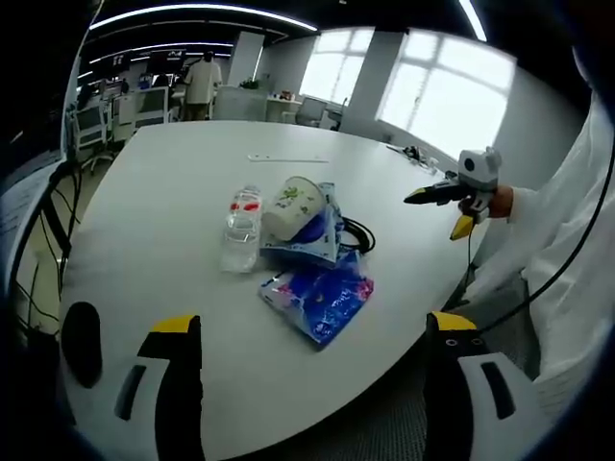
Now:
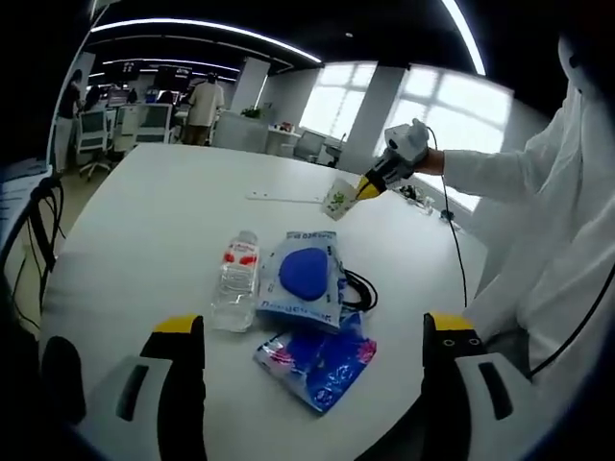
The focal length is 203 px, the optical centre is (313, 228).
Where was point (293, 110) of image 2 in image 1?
[292, 79]
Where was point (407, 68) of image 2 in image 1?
[406, 32]
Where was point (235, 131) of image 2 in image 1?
[235, 103]
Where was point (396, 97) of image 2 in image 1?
[396, 61]
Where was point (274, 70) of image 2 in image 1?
[269, 41]
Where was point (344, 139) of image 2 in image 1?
[345, 104]
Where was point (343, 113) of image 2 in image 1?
[343, 79]
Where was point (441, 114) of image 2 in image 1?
[442, 77]
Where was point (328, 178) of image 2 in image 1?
[329, 140]
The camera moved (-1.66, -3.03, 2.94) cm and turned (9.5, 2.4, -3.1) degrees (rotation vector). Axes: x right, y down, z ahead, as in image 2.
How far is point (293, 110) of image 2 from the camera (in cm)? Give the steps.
Same point in image 1: (292, 79)
Lens distortion: too large to triangulate
Depth by eye ≈ 461.0 cm
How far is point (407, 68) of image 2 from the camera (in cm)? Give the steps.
Same point in image 1: (406, 32)
Lens distortion: too large to triangulate
Depth by eye ≈ 217.1 cm
